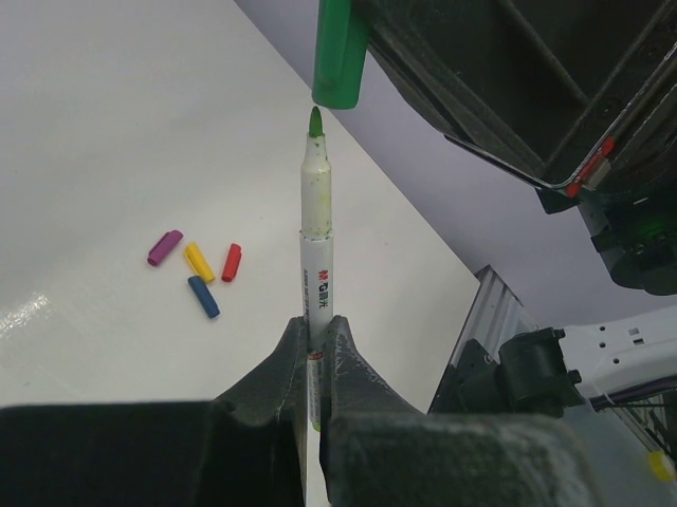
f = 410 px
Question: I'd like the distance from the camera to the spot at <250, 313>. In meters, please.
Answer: 0.403m

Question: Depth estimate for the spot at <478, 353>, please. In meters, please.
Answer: 0.589m

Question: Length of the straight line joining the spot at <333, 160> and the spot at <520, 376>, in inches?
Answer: 15.6in

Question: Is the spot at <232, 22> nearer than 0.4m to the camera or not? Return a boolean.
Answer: false

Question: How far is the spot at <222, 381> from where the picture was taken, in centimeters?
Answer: 35.2cm

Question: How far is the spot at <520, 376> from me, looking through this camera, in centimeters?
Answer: 43.5cm

